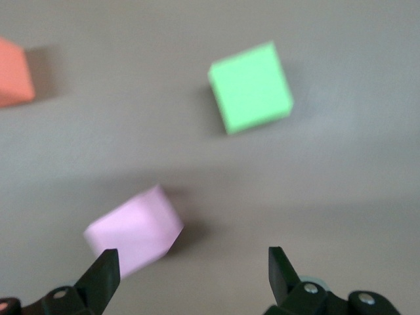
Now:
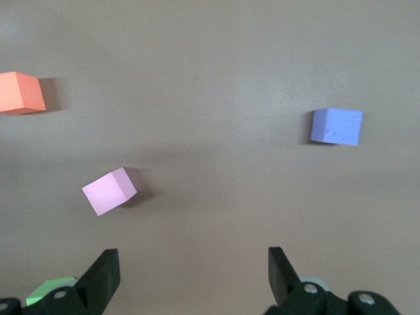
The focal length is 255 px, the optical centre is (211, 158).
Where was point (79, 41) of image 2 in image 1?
out of view
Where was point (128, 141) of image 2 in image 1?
[166, 143]
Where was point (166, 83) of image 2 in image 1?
[228, 38]
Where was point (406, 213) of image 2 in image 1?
out of view
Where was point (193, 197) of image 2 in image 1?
[280, 238]
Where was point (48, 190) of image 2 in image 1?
[38, 230]
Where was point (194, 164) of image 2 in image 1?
[282, 179]
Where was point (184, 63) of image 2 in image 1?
[259, 3]
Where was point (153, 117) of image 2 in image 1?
[206, 99]
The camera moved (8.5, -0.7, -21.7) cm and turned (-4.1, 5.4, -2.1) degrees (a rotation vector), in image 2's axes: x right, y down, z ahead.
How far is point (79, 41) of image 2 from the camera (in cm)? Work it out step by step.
Match in image 1: out of view, so can't triangulate
Depth by eye ~ 47.9 cm
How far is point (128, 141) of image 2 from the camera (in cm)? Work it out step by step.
Match in image 1: (166, 143)
Lens distortion: small
Without the rotation = (166, 143) rotated by (4.1, -5.4, 2.1) degrees = (141, 122)
Shift in y = 122 - 141 = -19 px
Pixels from centre = 122 - 158 = -36 px
Depth = (focal length * move down - pixels from centre * move ahead) / shift = (255 * (-0.7) - (-36) * (-21.7)) / (-19) = (-178.5 - 781.2) / (-19) = -959.7 / (-19) = 50.5 cm
